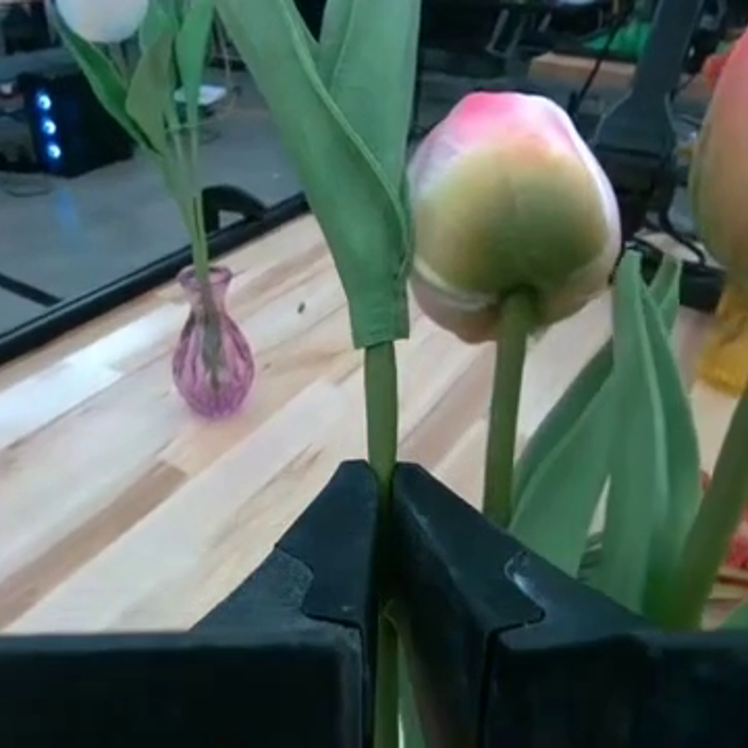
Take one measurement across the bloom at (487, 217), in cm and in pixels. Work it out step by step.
Real size ≈ 3.3 cm
Edges: (414, 220), (615, 212)
Size in pixels = √((615 − 414)² + (220 − 212)²) = 201 px
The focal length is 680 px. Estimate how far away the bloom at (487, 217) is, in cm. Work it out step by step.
Distance from the camera = focal length × real size ÷ size in pixels = 680 × 3.3 ÷ 201 = 11.2 cm
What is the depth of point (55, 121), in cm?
336.0
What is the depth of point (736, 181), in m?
0.082
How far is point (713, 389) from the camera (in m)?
0.559
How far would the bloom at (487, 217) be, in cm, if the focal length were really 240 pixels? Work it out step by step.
Distance from the camera = focal length × real size ÷ size in pixels = 240 × 3.3 ÷ 201 = 3.9 cm
